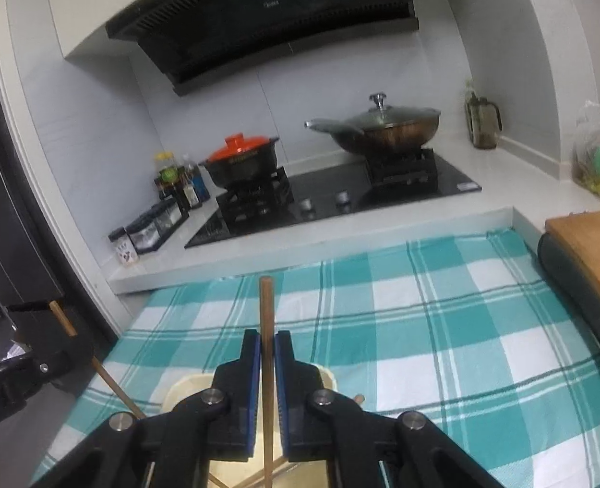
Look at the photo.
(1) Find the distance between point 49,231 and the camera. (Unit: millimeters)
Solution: 557 mm
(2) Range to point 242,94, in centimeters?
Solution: 96.0 cm
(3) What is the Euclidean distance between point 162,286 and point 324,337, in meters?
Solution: 0.460 m
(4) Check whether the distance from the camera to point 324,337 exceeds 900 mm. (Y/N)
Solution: N
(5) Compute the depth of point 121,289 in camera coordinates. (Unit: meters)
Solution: 0.705 m
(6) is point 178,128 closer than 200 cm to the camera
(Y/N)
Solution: Y
